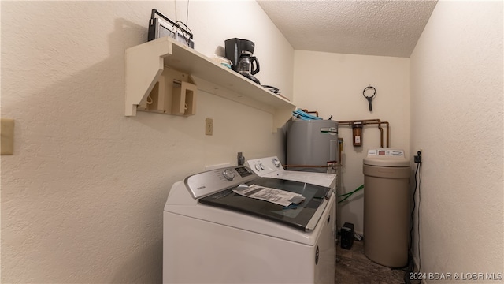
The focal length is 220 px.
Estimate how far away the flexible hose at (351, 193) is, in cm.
280.1
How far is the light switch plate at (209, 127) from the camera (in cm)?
143.2
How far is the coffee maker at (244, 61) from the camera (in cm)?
148.5
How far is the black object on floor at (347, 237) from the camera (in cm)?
250.8
